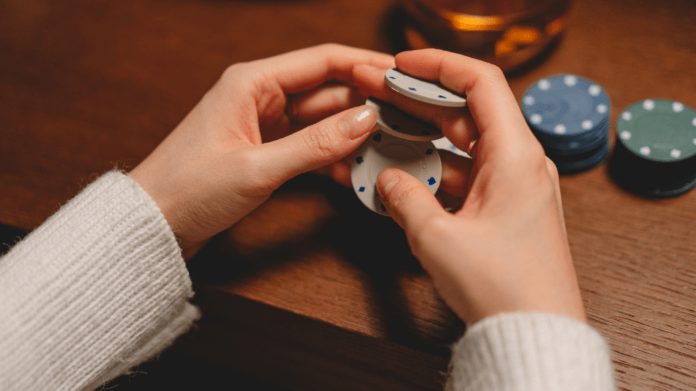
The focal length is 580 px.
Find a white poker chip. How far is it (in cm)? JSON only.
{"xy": [393, 158], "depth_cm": 24.9}
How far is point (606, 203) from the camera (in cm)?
25.7
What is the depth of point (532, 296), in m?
0.182
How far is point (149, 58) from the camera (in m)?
0.324
